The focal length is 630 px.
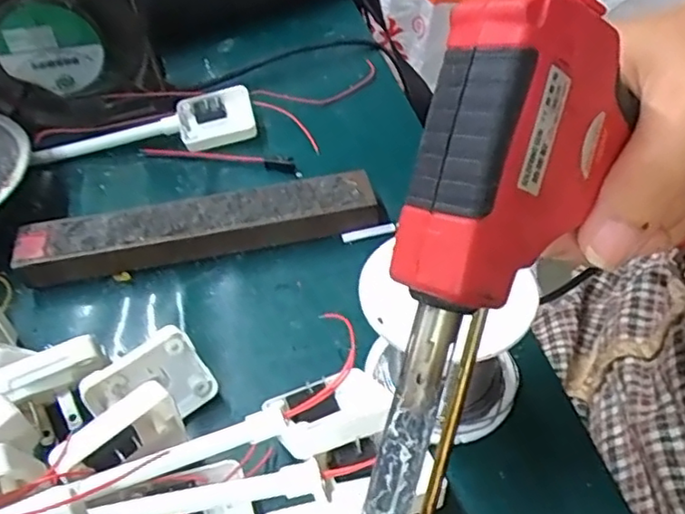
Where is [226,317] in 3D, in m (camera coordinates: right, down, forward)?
(-0.059, 0.030, 0.319)

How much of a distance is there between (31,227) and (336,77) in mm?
241

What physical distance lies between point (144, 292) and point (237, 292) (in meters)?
0.050

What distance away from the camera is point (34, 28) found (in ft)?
1.230

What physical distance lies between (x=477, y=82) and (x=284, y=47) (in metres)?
0.333

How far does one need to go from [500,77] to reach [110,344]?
234mm

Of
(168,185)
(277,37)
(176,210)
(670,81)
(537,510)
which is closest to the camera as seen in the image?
(670,81)

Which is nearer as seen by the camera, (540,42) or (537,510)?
(540,42)

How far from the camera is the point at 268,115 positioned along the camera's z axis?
419 millimetres

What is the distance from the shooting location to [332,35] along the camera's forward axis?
1.610 feet

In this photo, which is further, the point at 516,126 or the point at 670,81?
the point at 670,81

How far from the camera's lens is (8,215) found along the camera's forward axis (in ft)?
1.119

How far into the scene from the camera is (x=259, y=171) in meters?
0.390

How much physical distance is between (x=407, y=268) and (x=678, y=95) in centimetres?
9.7

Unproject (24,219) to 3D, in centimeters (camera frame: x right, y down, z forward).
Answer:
(-17.4, -2.1, 34.8)

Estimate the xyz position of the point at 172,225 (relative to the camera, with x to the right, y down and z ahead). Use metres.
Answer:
(-0.090, -0.016, 0.334)

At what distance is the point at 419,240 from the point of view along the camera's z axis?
0.165 m

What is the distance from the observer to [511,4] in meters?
0.155

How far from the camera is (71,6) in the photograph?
0.376 m

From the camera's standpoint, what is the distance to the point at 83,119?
0.425 meters

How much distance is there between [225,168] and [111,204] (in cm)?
7.2

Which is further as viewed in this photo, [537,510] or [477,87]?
[537,510]

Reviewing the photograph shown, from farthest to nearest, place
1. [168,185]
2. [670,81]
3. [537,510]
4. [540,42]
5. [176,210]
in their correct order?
1. [168,185]
2. [176,210]
3. [537,510]
4. [670,81]
5. [540,42]
